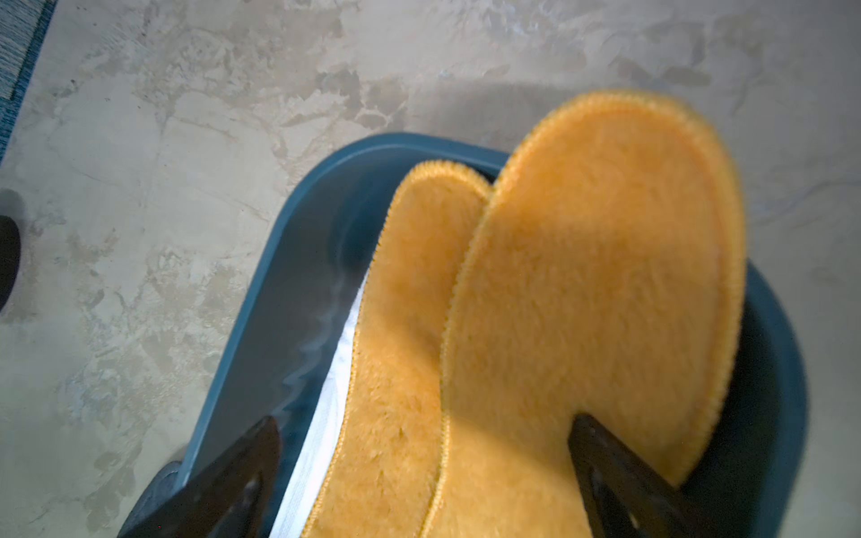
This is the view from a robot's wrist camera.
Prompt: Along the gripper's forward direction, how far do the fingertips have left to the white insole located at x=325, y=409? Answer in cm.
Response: The white insole located at x=325, y=409: 5.1 cm.

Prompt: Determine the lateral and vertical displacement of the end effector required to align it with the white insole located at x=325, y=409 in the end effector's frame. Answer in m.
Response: It's 0.055 m left and 0.049 m down.

